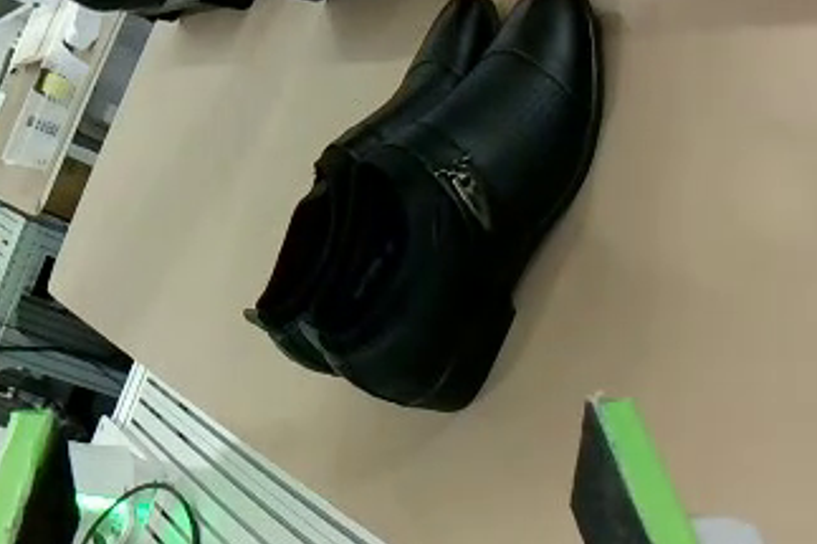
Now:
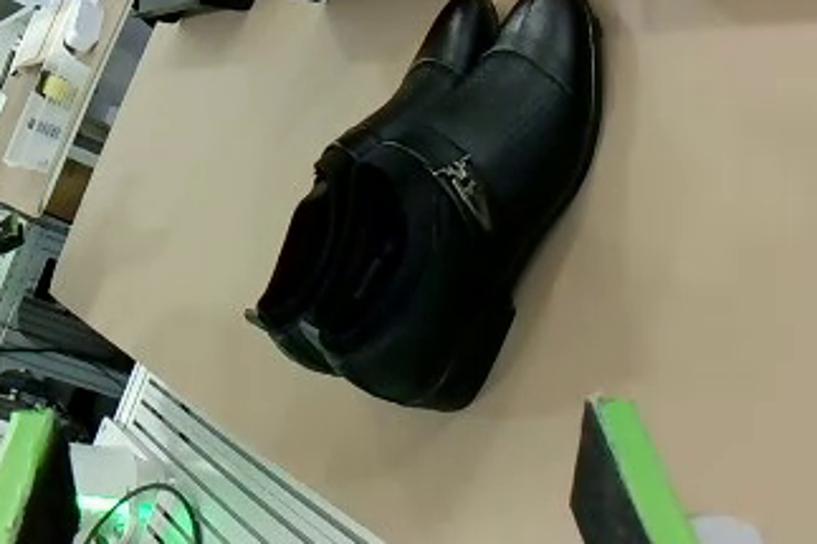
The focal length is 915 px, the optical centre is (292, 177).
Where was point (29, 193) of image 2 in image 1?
[27, 191]
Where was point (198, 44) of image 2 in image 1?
[198, 42]
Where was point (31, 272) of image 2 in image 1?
[29, 269]
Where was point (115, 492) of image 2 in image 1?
[113, 491]
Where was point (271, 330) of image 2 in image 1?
[271, 329]
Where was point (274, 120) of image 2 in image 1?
[274, 119]
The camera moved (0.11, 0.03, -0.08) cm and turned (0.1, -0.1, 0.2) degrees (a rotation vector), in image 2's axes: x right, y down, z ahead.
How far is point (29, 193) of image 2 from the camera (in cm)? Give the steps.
Same point in image 1: (27, 191)
Lens distortion: too large to triangulate
Depth by eye ≈ 217.0 cm
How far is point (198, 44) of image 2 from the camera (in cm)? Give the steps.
Same point in image 1: (198, 42)
Lens distortion: small
Without the rotation = (198, 42) rotated by (-0.1, 0.1, -0.2) degrees = (199, 44)
Parallax in x = 199 − 198 = 1 px, too small to triangulate
Depth by eye ≈ 111.2 cm
